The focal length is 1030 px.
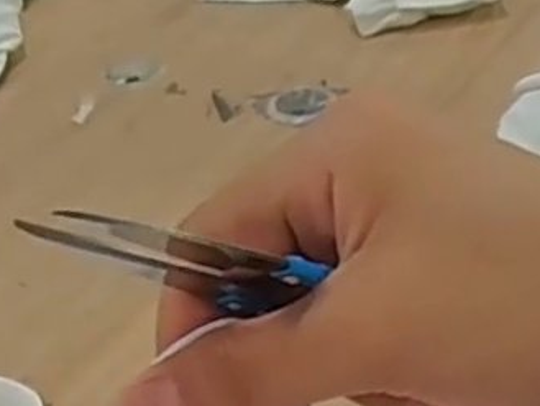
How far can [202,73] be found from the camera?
1.015m

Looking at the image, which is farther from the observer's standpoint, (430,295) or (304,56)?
(304,56)

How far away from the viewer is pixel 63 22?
1.152 metres

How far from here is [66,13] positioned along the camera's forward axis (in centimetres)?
117.2

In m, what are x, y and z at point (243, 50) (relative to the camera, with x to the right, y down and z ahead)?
(-0.026, -0.153, 1.040)

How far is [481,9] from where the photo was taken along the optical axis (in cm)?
105.9

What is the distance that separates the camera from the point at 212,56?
1.041 m

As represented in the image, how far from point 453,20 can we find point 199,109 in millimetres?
291

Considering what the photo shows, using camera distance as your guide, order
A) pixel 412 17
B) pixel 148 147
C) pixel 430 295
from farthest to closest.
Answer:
pixel 412 17
pixel 148 147
pixel 430 295

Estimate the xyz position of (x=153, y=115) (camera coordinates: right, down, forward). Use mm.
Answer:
(-107, -80, 965)

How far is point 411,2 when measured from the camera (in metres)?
1.028

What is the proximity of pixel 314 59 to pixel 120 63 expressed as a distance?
0.198m

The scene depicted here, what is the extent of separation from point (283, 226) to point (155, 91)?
81.0 centimetres

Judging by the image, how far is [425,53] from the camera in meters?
1.004

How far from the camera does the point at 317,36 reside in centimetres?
103.6

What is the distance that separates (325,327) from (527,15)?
91.7cm

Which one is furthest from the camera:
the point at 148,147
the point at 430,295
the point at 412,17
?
the point at 412,17

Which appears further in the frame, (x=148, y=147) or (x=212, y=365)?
(x=148, y=147)

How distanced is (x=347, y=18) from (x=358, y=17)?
0.022m

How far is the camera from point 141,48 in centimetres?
107.8

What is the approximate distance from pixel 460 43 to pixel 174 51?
0.291 meters

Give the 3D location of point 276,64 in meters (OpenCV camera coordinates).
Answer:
(0.007, -0.134, 1.007)
